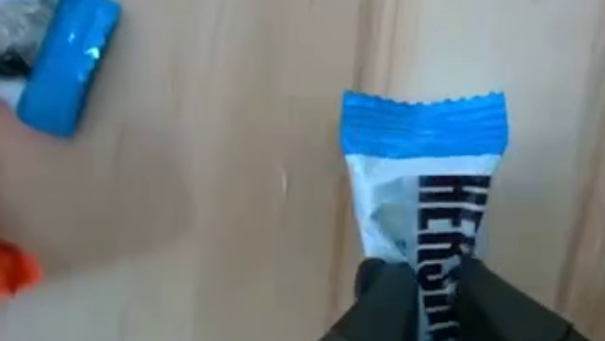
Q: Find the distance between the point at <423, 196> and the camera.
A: Its depth is about 97 mm.
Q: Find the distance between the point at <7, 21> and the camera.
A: Its depth is about 131 mm.
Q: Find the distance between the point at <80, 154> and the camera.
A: Its depth is about 137 mm.
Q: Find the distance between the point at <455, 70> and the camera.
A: Its depth is about 128 mm.
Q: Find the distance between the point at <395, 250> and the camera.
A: Its depth is about 97 mm.
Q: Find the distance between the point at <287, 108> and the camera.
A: Its depth is about 132 mm.
